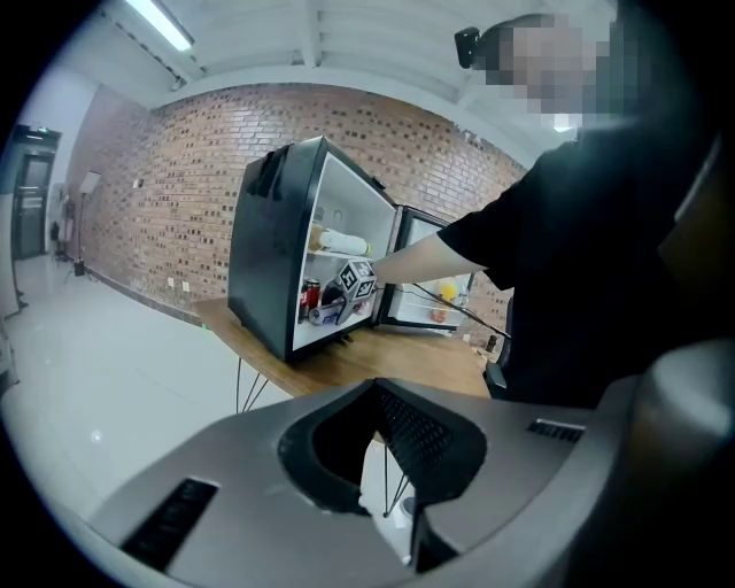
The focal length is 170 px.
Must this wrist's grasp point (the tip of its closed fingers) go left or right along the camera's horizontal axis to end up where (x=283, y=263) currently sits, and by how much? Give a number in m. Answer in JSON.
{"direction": "left", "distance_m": 0.192}

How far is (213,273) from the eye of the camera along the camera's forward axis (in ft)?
4.261

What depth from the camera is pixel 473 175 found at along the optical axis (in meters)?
1.441

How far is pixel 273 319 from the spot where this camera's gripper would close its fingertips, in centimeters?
34.9

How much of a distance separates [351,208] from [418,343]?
2.126 ft

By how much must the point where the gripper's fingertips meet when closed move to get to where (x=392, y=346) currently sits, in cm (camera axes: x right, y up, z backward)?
(7.4, -16.5, -54.7)

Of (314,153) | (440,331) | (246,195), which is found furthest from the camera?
(440,331)

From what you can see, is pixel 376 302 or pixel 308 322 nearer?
pixel 308 322

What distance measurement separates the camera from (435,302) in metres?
0.771

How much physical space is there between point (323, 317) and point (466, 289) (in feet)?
2.199

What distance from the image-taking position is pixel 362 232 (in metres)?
0.711

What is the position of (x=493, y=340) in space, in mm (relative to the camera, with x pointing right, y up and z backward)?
(1583, -651, -1940)

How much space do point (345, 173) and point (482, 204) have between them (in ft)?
5.842

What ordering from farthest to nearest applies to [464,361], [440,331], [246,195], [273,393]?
1. [440,331]
2. [464,361]
3. [246,195]
4. [273,393]

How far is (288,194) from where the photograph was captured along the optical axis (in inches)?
12.53

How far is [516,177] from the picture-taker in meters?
1.484

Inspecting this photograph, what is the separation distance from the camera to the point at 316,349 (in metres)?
0.485

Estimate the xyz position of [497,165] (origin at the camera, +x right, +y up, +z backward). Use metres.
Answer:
(1.414, 1.397, -1.432)

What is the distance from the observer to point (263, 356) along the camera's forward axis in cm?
39.1

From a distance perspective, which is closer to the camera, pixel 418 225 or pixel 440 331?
pixel 418 225

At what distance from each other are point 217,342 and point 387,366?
0.512 m

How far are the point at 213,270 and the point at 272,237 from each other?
1.580m

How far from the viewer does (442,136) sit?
1.305m

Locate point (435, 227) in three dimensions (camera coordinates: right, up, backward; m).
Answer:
(0.281, 0.273, -0.707)

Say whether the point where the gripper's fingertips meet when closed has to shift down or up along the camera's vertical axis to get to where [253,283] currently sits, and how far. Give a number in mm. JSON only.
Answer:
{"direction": "up", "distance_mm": 73}

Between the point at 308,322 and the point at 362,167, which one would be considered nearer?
the point at 308,322

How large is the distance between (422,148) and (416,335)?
5.425 feet
